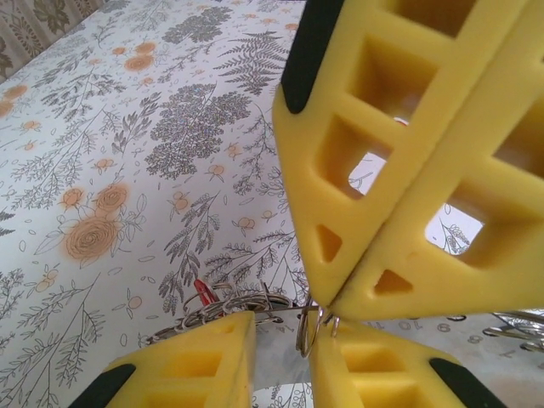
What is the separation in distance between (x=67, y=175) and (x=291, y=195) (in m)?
0.334

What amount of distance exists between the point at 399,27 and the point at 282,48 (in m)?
0.440

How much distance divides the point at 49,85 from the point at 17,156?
0.455ft

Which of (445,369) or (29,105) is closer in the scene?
(445,369)

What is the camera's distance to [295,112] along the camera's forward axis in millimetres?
55

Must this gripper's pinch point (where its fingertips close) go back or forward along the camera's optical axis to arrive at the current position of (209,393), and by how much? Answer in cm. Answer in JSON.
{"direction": "back", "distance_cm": 3.7}

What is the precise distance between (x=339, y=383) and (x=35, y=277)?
276 mm

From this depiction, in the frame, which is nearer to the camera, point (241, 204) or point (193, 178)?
point (241, 204)

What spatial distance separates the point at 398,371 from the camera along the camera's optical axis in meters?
0.067

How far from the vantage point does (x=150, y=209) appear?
0.940 ft

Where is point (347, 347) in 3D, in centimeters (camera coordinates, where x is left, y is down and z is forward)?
(-1.5, 3.0, 7.0)

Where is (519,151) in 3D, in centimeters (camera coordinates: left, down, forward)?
(-3.4, -0.7, 4.6)

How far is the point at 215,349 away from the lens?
0.070 meters

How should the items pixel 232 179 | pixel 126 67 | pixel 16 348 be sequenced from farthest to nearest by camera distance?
pixel 126 67 > pixel 232 179 > pixel 16 348

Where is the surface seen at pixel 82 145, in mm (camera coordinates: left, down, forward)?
(203, -62, 348)

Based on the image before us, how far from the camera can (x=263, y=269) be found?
24.4 cm

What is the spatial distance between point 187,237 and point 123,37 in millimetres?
400

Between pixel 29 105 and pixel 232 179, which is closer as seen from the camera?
pixel 232 179

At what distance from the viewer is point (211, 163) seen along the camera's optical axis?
317 millimetres

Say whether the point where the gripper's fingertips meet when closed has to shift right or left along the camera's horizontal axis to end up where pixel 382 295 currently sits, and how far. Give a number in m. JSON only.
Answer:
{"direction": "right", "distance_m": 0.016}

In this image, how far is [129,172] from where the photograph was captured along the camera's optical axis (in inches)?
12.50

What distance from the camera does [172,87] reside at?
404 millimetres

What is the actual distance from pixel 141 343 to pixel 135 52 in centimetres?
41.3

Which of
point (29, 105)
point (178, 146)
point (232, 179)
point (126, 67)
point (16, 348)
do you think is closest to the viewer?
point (16, 348)

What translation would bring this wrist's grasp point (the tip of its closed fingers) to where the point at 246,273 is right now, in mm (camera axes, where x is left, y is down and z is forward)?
(23, 16, 149)

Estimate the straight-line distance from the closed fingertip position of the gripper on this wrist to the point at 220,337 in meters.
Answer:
0.024

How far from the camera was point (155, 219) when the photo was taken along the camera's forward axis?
0.279m
